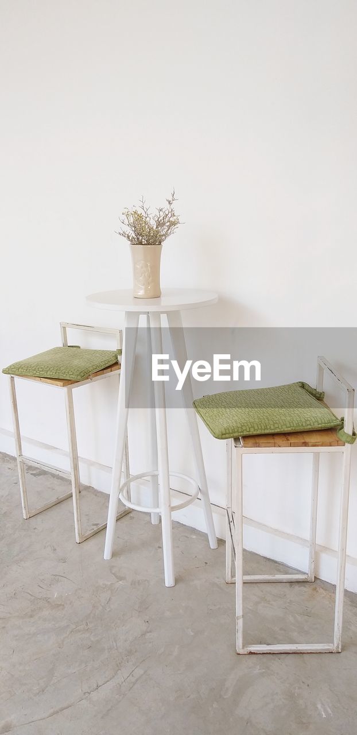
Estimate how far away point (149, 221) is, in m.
1.764
